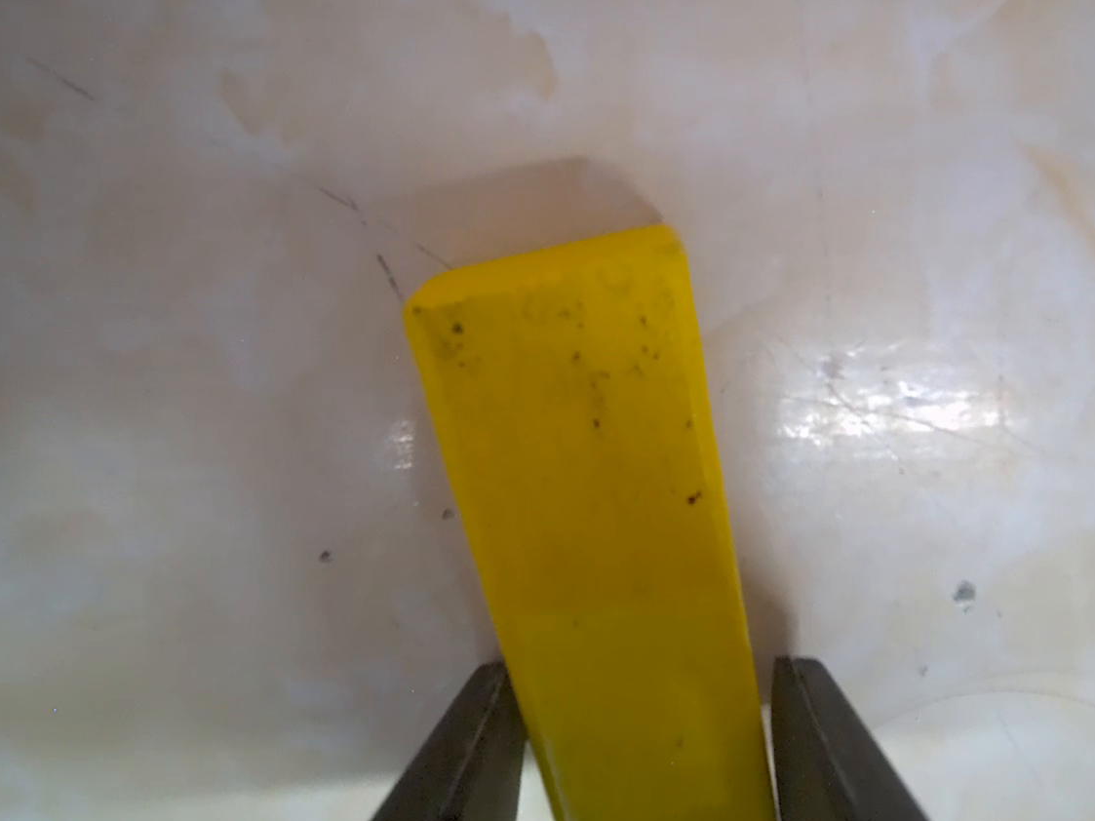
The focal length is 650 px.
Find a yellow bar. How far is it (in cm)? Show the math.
Position in the image: (581, 484)
Opposite edges: (492, 619), (737, 560)
Apparent span = √((737 - 492)² + (619 - 560)²) = 252 px
Real span ≈ 2.9 cm
Distance = focal length × real span / apparent span = 650 × 2.9 / 252 = 7.5 cm
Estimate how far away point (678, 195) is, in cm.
7.9
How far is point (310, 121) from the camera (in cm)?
7.3
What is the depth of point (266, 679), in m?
0.09
